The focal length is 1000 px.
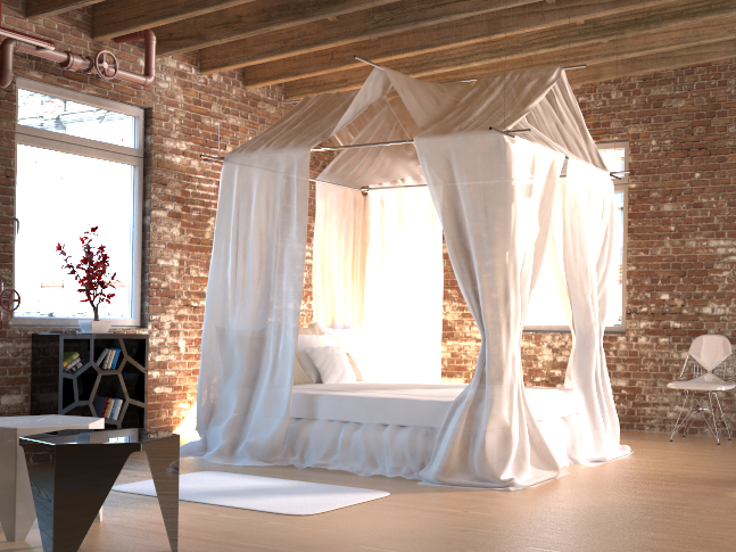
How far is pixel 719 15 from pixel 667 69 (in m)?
1.45

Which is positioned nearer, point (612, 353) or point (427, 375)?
point (427, 375)

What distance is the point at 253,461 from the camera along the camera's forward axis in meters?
6.63

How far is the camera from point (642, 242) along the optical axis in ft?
29.7

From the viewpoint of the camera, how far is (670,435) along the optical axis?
8636mm

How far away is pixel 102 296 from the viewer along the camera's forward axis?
26.5 feet

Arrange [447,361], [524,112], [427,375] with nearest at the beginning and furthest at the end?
[524,112] → [427,375] → [447,361]

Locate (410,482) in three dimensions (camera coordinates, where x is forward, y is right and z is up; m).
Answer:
(6.00, 0.26, -1.24)

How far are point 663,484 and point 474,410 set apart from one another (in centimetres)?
124

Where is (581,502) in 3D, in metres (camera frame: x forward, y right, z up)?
(5.32, 1.16, -1.22)

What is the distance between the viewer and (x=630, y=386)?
9.03 metres

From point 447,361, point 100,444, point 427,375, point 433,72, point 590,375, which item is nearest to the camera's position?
point 100,444

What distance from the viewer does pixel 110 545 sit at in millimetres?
4276

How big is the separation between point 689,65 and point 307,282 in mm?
4166

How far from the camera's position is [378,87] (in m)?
6.91

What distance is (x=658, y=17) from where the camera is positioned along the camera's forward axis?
7.82m

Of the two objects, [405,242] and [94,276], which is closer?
[94,276]

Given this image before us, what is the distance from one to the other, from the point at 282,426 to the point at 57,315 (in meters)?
2.19

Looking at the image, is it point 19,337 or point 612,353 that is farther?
point 612,353

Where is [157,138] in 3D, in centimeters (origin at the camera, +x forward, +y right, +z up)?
(846, -173, 113)

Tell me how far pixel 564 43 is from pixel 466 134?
2619mm

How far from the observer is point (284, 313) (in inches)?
267

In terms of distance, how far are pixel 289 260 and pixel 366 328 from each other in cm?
208
